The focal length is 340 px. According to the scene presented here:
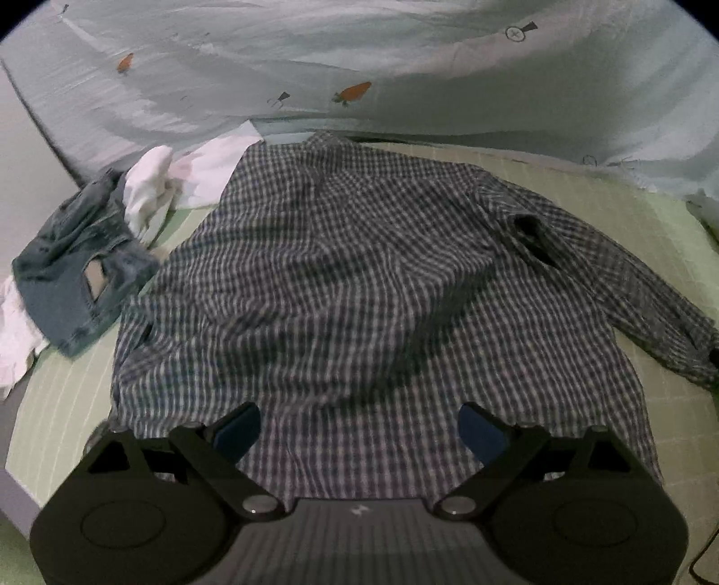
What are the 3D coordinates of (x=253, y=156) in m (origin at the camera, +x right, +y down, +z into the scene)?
(-0.146, -0.231, 0.416)

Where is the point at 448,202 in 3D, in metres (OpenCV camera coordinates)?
(0.104, -0.135, 0.357)

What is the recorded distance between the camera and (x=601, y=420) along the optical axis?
0.738 feet

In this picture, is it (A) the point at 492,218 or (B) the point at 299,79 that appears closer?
(A) the point at 492,218

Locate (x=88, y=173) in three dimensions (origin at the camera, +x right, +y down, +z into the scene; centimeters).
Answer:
(-63.4, -34.8, 54.2)

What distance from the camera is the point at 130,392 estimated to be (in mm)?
268

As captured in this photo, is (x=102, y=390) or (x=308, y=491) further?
(x=102, y=390)

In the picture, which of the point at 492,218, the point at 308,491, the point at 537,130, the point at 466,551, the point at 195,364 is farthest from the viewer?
the point at 537,130

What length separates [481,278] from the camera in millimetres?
321

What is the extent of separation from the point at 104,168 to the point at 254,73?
1.441 feet

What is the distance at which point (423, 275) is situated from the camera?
12.23 inches

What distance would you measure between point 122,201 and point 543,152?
2.244 feet

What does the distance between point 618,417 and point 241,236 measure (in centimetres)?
44.4

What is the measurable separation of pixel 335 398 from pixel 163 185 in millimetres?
443

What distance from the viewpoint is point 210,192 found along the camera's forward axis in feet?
1.577

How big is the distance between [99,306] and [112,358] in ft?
0.238

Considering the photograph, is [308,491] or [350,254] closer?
[308,491]

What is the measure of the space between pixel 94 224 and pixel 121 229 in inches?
1.85

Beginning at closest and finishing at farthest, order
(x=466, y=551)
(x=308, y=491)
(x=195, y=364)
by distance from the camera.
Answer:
(x=466, y=551)
(x=308, y=491)
(x=195, y=364)

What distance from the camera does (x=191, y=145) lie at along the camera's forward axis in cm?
56.9

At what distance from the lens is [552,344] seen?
0.275 m

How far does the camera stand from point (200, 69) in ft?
1.345

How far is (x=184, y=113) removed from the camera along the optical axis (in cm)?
49.9
